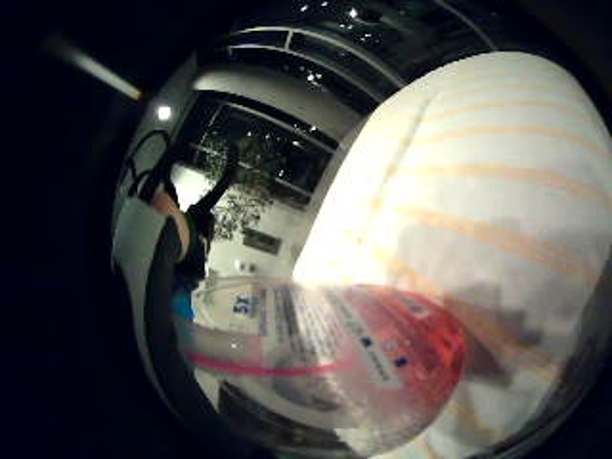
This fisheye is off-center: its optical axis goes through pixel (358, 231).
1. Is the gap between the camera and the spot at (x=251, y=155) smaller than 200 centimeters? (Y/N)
Y
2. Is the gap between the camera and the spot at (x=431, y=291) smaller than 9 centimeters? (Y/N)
N
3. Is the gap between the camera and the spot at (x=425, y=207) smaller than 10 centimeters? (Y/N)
N
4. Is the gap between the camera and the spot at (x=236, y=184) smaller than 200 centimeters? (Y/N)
Y
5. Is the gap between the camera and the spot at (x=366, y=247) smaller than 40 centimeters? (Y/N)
Y
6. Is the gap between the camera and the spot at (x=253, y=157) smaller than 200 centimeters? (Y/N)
Y
